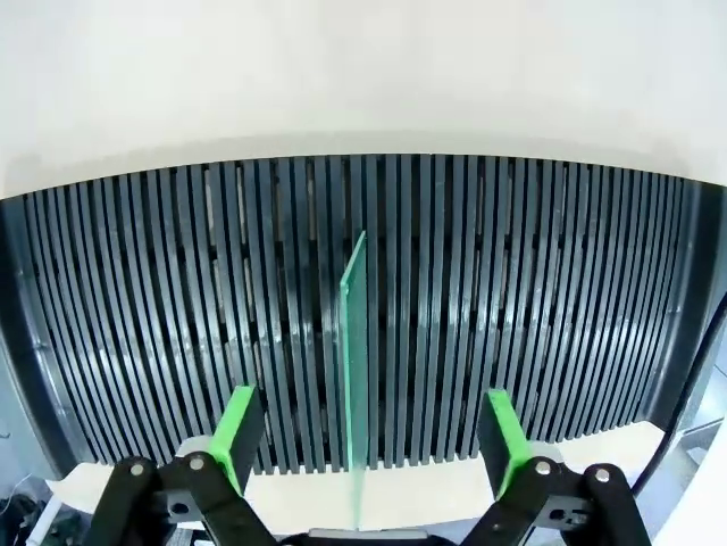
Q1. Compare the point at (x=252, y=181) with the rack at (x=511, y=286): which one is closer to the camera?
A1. The point at (x=252, y=181)

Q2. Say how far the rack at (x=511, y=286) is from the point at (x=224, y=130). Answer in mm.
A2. 166 millimetres

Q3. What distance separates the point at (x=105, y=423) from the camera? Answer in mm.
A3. 205 millimetres

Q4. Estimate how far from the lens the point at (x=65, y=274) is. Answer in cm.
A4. 17.6 centimetres

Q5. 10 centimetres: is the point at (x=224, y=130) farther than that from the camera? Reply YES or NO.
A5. YES

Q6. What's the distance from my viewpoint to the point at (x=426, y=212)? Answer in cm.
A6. 18.5 centimetres

